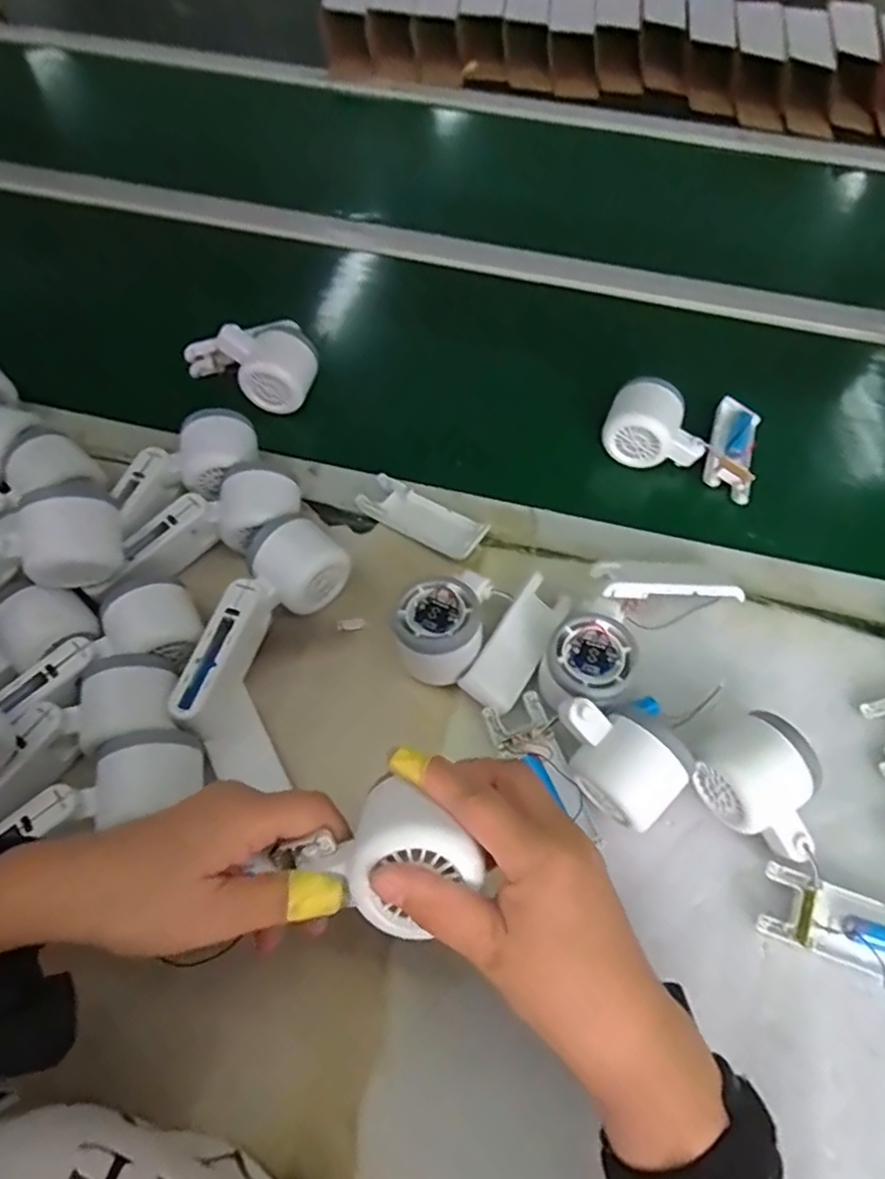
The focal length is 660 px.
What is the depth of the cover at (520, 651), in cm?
47.2
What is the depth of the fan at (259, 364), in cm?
59.5
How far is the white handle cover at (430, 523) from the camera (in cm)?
53.6
